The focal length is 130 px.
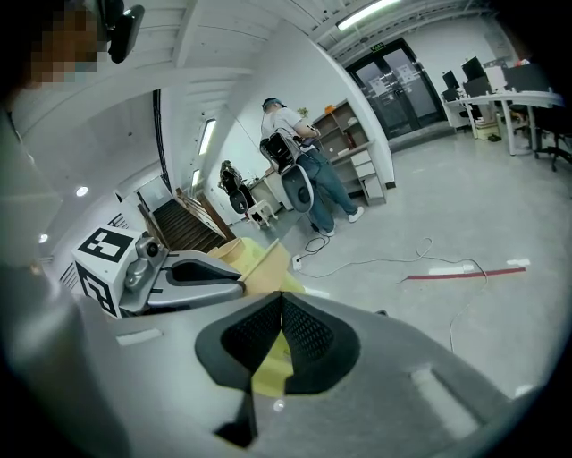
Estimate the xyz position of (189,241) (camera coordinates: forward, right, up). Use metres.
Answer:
(3.135, -2.440, -0.401)

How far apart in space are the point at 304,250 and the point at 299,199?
65.2 centimetres

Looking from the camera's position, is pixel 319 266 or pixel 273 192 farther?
pixel 273 192

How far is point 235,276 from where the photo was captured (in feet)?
0.499

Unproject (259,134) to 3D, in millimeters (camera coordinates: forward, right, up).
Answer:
(2292, -445, 1754)

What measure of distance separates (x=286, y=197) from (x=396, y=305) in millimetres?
2032

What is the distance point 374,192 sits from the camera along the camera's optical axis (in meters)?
1.433

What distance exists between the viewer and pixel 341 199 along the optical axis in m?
1.342

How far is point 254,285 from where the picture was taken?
153 millimetres

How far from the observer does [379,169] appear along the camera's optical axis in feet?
4.699

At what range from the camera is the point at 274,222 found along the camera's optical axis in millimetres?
2316

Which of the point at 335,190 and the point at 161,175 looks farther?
the point at 161,175

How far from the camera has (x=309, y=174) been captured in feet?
4.003

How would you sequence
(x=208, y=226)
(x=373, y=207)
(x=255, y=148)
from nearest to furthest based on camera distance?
(x=373, y=207) → (x=255, y=148) → (x=208, y=226)

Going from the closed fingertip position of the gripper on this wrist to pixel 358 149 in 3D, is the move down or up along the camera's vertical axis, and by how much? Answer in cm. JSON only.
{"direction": "up", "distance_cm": 88.8}

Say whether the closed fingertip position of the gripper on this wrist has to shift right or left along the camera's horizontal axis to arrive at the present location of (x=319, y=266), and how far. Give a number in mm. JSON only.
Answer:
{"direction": "right", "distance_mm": 356}

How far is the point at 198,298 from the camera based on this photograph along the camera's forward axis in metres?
0.112

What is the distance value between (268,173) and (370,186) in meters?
1.531

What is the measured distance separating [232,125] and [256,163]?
102.1 cm

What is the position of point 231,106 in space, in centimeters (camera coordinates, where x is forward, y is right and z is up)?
(216.0, -105.2, 246.3)

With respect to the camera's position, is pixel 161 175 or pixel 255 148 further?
pixel 161 175

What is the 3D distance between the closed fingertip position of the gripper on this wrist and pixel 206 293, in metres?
0.073

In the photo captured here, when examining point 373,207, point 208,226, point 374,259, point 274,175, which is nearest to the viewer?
point 374,259

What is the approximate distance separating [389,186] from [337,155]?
2.797 feet

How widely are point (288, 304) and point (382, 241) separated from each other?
124.3 cm

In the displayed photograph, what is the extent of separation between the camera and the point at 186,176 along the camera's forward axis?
3.858m

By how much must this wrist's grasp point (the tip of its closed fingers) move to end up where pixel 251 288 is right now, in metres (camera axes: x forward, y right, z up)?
(0.043, -0.030, -0.021)
